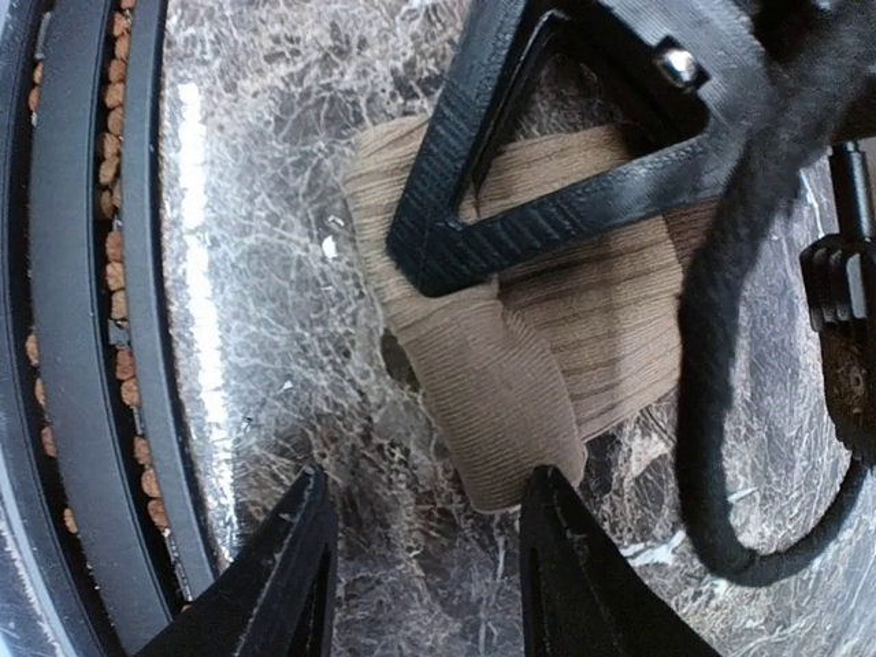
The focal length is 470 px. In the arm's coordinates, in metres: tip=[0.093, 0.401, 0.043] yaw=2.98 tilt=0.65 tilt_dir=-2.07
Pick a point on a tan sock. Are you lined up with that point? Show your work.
Tan sock: at (530, 362)
Where the gripper would land if it went straight down: (397, 450)
Offset right in the picture: about 0.025 m
Offset up in the picture: about 0.023 m
Picture right, in the arm's axes = (cos(yaw), sin(yaw)) = (cos(2.98), sin(2.98)) = (-0.987, 0.161)
Picture up, in the arm's axes = (-sin(yaw), cos(yaw)) = (-0.161, -0.987)
Move = offset right * picture right + offset up * picture up = 0.025 * (-0.987, 0.161) + 0.023 * (-0.161, -0.987) = (-0.028, -0.019) m
New position = tip + move = (0.093, 0.401) + (-0.028, -0.019) = (0.065, 0.382) m
Length of the move = sqrt((-0.028)^2 + (-0.019)^2) = 0.034 m
Lined up (within 0.02 m)? 0.034 >= 0.02, so no
